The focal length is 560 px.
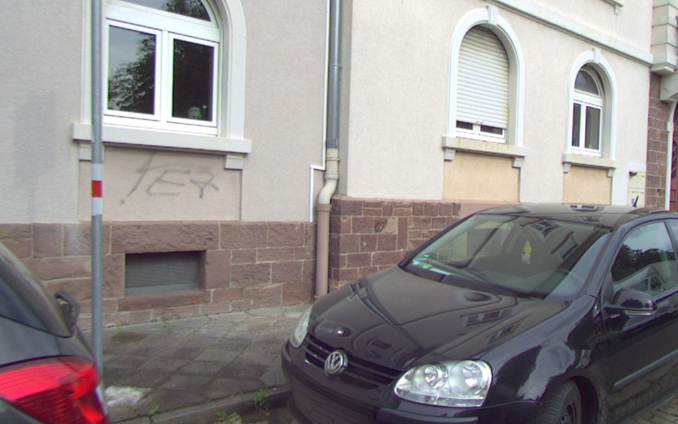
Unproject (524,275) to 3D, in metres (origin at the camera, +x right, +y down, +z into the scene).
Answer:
(1.56, 0.51, 4.61)

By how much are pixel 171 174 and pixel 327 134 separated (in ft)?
6.35

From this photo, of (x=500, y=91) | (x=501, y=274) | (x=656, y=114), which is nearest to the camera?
(x=501, y=274)

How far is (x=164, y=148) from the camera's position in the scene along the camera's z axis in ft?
18.2

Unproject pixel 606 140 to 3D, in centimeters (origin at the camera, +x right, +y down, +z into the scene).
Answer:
(511, -131, 1042)

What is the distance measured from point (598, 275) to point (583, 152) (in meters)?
6.17

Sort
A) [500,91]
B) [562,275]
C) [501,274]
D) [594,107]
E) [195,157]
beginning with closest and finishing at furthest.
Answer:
[562,275] < [501,274] < [195,157] < [500,91] < [594,107]

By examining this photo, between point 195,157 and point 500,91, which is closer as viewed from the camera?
point 195,157

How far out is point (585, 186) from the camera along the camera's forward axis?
9.88m

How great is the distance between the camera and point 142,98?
10.5 meters

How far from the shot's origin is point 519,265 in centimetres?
465

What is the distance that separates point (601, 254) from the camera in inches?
129

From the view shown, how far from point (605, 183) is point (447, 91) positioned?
187 inches

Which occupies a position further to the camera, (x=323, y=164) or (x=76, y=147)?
(x=323, y=164)

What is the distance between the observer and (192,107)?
5.93 metres

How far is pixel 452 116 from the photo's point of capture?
7.54m

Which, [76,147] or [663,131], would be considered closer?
[76,147]

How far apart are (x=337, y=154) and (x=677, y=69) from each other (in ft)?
28.7

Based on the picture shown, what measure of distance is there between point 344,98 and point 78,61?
112 inches

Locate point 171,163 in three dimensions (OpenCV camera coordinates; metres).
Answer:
(-1.66, -0.47, 5.60)

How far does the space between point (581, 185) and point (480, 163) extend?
292 cm

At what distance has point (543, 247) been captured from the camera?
15.0ft

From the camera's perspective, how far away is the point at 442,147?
296 inches
